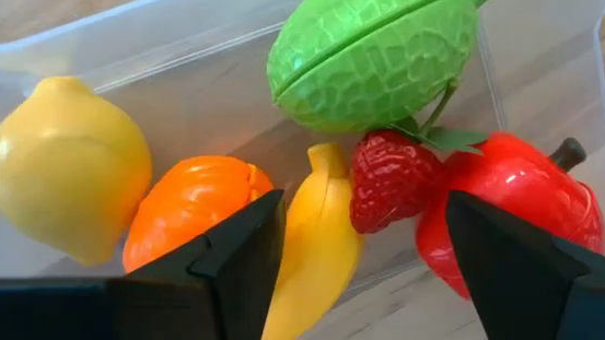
**A curtain drawn sideways across the camera's view hides the lemon sooner than the banana. Was it drawn from the right or left?**
left

**If the banana were moved halfway toward the lemon, would it then be left of the lemon in the camera's view?**
no

**Splitting the image down the middle and listing items per half, on which half's list, right or left, does the strawberry located at (394,178) not appear?**
left

